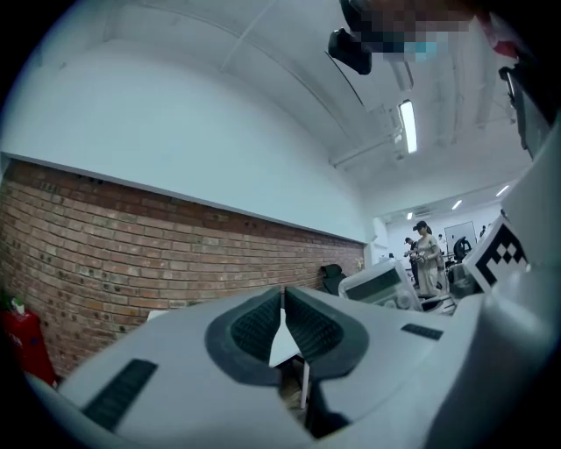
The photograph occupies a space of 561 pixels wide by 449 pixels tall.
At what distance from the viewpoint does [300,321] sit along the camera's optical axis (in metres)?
0.084

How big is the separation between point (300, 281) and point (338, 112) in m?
2.425

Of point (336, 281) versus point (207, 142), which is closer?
point (207, 142)

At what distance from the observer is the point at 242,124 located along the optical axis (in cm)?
99.7

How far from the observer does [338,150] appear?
226.3 cm

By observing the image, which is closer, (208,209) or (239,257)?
(208,209)

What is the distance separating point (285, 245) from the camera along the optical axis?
124.7cm

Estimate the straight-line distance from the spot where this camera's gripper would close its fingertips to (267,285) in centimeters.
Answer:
103.6

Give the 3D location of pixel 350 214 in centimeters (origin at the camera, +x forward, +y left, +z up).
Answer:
(231.1, -129.6, 17.0)

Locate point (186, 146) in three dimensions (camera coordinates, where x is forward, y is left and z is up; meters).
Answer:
(0.660, 0.597, 0.490)

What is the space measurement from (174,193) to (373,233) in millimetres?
3722

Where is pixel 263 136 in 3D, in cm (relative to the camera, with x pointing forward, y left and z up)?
(115.0, 17.1, 85.1)

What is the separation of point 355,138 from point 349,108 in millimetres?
617

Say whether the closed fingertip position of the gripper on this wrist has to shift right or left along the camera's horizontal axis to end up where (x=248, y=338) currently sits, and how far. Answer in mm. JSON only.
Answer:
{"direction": "left", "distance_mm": 28}

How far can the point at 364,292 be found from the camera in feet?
0.492

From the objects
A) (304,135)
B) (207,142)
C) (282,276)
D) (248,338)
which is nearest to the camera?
(248,338)

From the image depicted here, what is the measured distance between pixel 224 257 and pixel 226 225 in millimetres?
224

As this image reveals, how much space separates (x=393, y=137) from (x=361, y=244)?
2.369 m

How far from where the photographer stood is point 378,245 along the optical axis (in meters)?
3.974

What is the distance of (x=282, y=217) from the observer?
111.2 cm

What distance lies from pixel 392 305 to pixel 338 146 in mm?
2759

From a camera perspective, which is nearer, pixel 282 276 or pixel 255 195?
pixel 255 195

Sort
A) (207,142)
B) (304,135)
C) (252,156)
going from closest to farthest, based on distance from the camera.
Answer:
1. (207,142)
2. (252,156)
3. (304,135)

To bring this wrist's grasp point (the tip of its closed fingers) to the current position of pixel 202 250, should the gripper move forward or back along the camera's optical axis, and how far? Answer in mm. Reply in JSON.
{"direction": "forward", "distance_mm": 659}

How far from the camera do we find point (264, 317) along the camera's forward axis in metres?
0.080

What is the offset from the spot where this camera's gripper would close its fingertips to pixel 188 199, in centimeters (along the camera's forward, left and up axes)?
(58.5, 55.9, 19.7)

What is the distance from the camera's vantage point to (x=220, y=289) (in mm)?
783
